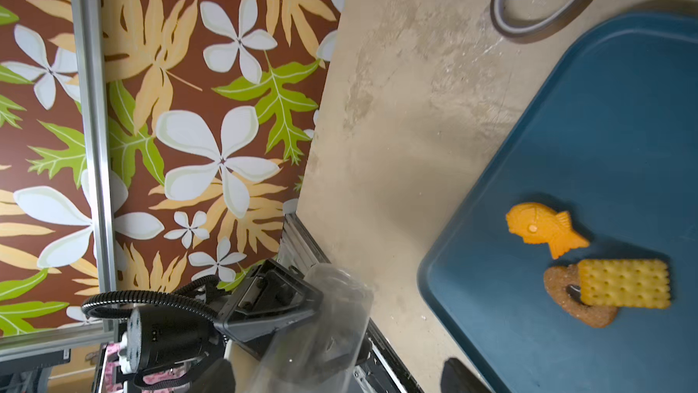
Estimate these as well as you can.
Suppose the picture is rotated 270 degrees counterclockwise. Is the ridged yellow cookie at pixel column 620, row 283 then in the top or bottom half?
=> Bottom
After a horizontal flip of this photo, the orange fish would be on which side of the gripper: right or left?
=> Left
